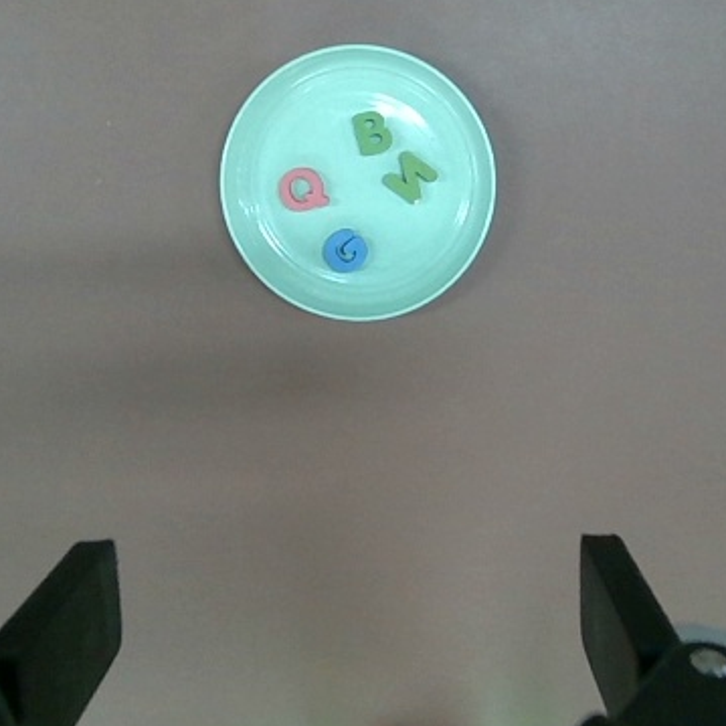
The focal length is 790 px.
- approach-axis distance from the jaw tips to the green letter seen at x=417, y=170: 42.5 centimeters
- sideways and up-down TCP shift to the green letter seen at x=417, y=170: right by 2.7 centimeters / up by 8.1 centimeters
